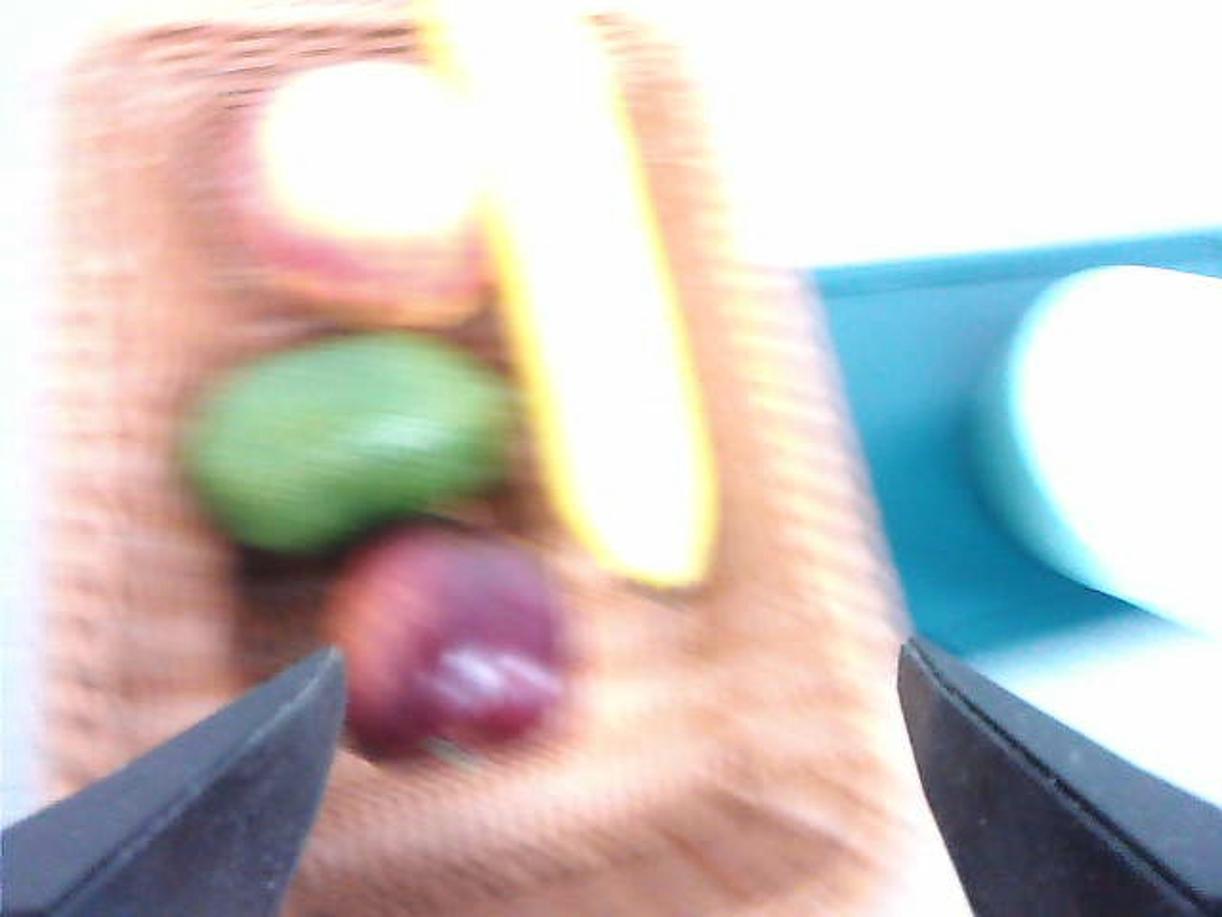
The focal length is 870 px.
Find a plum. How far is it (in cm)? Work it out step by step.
Position in the image: (455, 640)
Endpoints: (433, 527), (464, 746)
Span in pixels = sqrt((464 - 433)^2 + (746 - 527)^2) = 221 px
Real span: about 5.5 cm
Depth = focal length * real span / span in pixels = 870 * 5.5 / 221 = 21.7 cm
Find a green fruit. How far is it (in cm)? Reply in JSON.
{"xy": [346, 440], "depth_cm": 21.8}
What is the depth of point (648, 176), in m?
0.291
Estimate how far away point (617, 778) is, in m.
0.258
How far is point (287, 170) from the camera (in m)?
0.228
